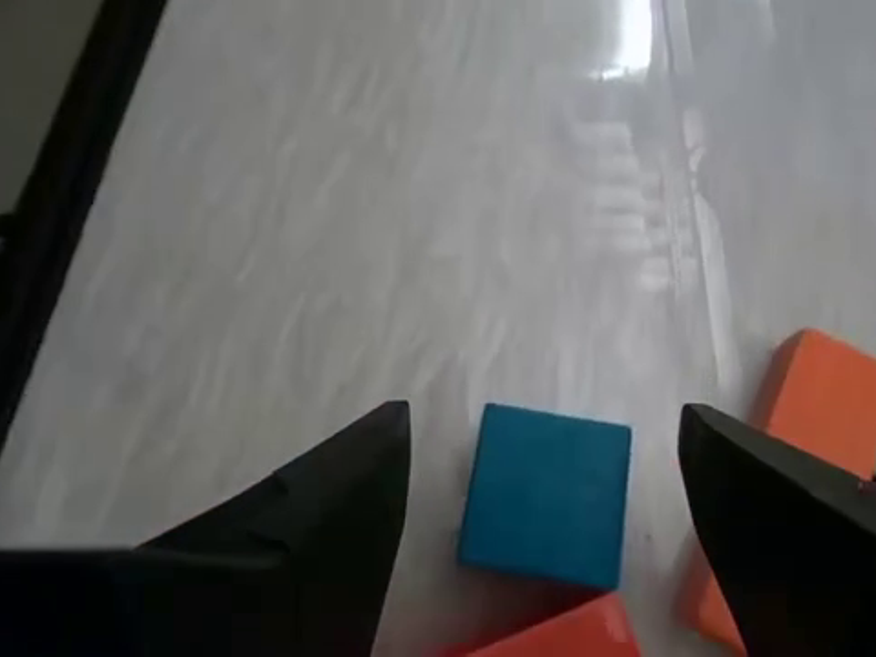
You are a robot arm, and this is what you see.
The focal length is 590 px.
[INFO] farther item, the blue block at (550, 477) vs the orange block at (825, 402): orange block
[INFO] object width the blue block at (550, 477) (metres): 0.03
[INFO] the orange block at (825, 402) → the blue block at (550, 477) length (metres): 0.07
